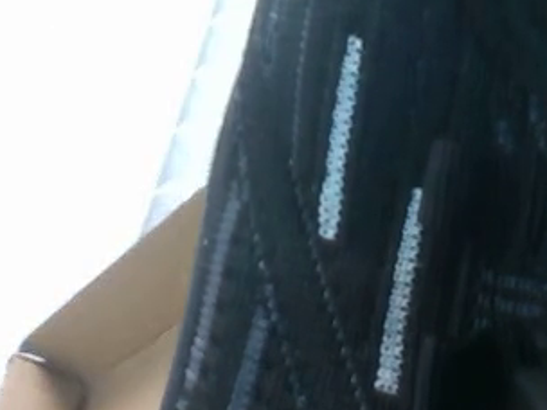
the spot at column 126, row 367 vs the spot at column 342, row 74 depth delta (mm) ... 363
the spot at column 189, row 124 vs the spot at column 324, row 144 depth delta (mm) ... 546
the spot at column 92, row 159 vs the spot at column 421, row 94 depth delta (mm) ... 475
